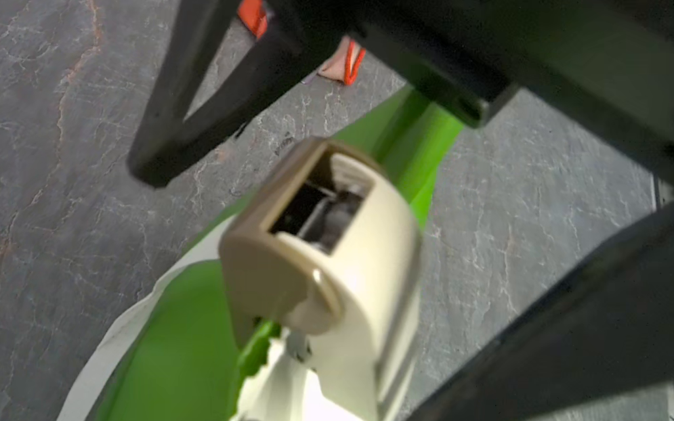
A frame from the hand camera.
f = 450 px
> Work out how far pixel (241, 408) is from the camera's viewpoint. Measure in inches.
approximately 3.5 in
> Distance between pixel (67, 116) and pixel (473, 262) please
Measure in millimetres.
approximately 361 mm
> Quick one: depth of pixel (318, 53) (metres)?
approximately 0.134 m
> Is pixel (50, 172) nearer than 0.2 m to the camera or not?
no
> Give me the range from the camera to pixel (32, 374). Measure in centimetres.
approximately 25.1 cm
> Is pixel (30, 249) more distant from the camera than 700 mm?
no
